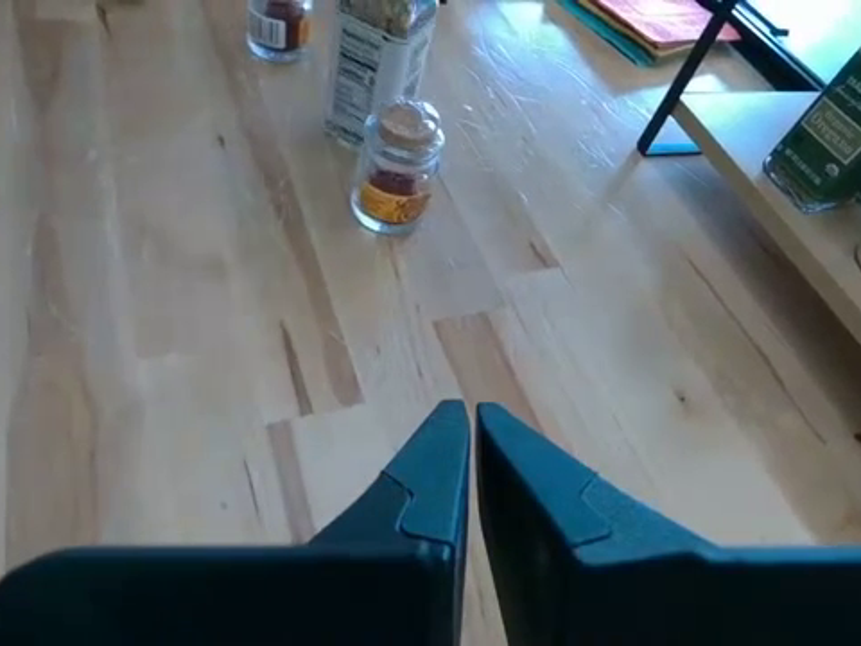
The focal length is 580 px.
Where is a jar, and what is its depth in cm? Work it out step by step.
Pixel: (397, 169)
Opposite edges: (383, 232), (412, 98)
Size in the image = sqrt((412 - 383)**2 + (232 - 98)**2) = 137 px
Physical size ~ 6.7 cm
Distance from the camera = focal length * physical size / size in the image = 580 * 6.7 / 137 = 28.4 cm
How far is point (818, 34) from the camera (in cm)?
55.3
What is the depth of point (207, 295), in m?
0.266
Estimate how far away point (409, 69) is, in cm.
31.2
